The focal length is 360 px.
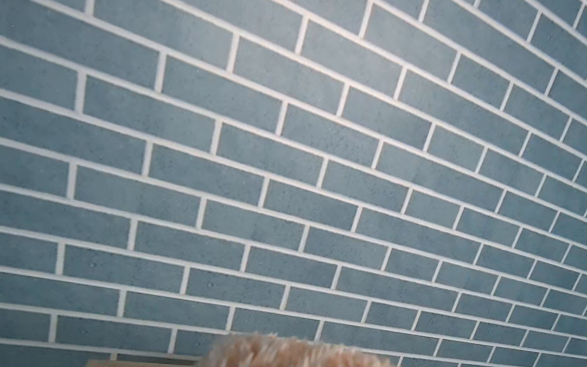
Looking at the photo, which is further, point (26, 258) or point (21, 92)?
point (26, 258)

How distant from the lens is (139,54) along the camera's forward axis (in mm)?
419

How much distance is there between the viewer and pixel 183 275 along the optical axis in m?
0.47

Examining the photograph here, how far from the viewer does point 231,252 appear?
0.47 m

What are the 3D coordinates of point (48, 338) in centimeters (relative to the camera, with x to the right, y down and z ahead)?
(-27.7, 17.1, 46.0)

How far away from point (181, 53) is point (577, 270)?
2.313 feet

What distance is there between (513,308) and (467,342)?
10.4cm

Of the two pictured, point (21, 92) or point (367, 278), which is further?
point (367, 278)

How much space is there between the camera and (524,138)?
0.50 meters

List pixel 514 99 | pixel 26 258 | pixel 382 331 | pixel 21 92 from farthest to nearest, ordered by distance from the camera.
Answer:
pixel 382 331
pixel 514 99
pixel 26 258
pixel 21 92

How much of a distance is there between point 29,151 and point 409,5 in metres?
0.42

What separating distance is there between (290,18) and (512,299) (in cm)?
53.7

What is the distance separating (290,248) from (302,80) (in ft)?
0.63

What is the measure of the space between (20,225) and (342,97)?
36.3cm

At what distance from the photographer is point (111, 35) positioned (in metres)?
0.41

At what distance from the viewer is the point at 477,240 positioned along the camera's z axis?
20.66 inches

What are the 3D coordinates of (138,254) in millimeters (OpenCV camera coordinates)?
(-174, 81, 457)

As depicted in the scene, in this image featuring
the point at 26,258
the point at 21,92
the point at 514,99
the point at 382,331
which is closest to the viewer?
the point at 21,92

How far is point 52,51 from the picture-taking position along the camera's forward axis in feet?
1.35

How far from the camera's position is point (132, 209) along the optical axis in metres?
0.45

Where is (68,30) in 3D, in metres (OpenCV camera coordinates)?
(-0.198, -0.125, 0.408)

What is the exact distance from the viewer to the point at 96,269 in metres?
0.45

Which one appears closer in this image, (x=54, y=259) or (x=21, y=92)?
(x=21, y=92)
